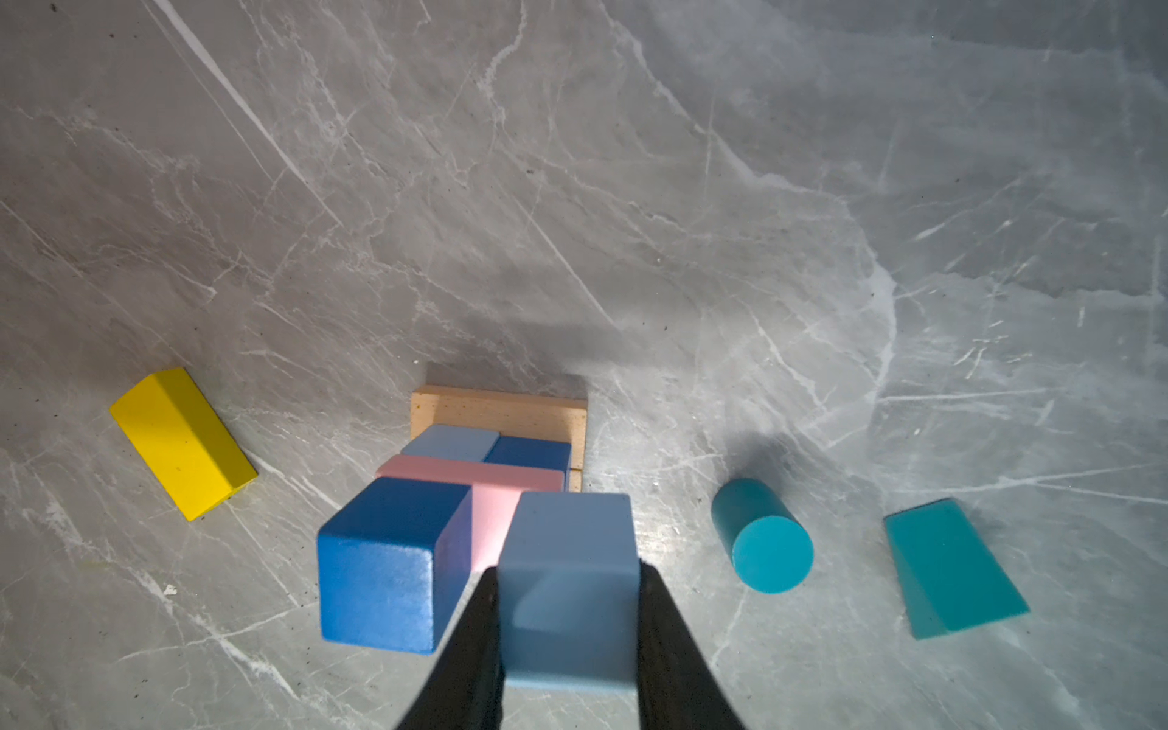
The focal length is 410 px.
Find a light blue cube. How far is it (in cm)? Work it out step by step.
Position in the image: (569, 566)
Edge pixels: (499, 588), (638, 593)
Apparent size = sqrt((638 - 499)^2 + (593 - 588)^2) = 139 px
Real size: about 2.9 cm
Distance from the camera = focal length * real size / apparent size = 410 * 2.9 / 139 = 8.6 cm
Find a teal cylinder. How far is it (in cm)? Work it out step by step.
Position in the image: (768, 545)
Edge pixels: (730, 559), (789, 512)
Apparent size = sqrt((789 - 730)^2 + (559 - 512)^2) = 75 px
Real size: about 2.7 cm
Distance from the camera = focal length * real size / apparent size = 410 * 2.7 / 75 = 14.8 cm
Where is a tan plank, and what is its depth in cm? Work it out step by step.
Position in the image: (529, 417)
Edge pixels: (410, 418), (585, 435)
Apparent size = sqrt((585 - 410)^2 + (435 - 418)^2) = 176 px
Real size: about 7.4 cm
Distance from the camera = focal length * real size / apparent size = 410 * 7.4 / 176 = 17.2 cm
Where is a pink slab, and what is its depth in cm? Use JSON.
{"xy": [496, 482], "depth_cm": 12.9}
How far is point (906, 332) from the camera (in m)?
0.167
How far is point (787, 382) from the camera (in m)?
0.174
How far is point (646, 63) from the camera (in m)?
0.161
